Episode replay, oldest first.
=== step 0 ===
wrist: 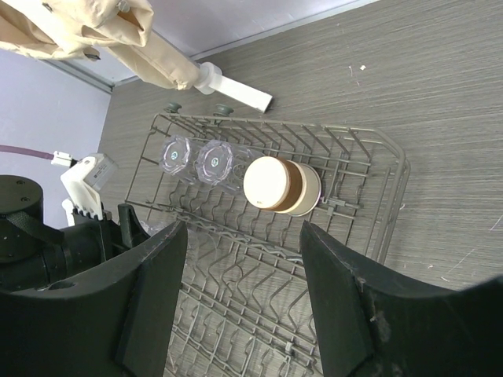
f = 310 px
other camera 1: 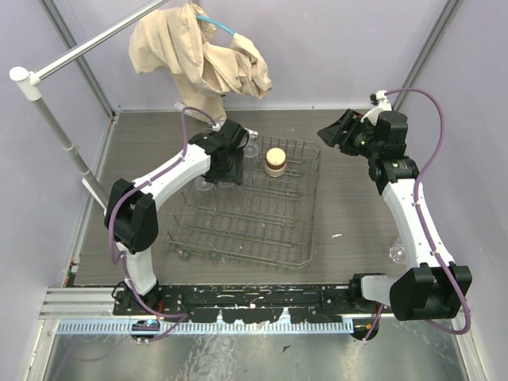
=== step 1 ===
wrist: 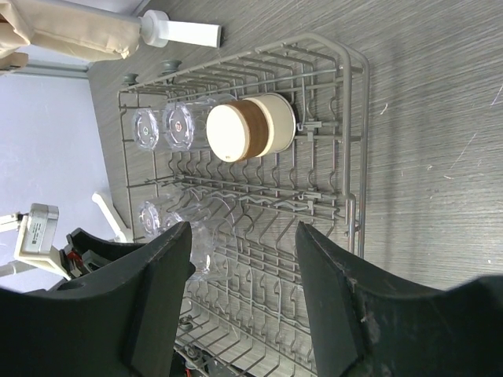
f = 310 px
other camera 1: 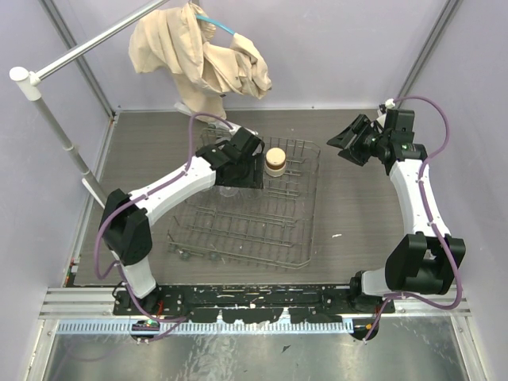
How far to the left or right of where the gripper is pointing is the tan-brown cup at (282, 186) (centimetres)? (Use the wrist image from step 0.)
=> That's 4.3 cm to the right.
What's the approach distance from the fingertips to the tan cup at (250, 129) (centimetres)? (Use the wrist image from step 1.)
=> 17.9 cm along the approach axis.
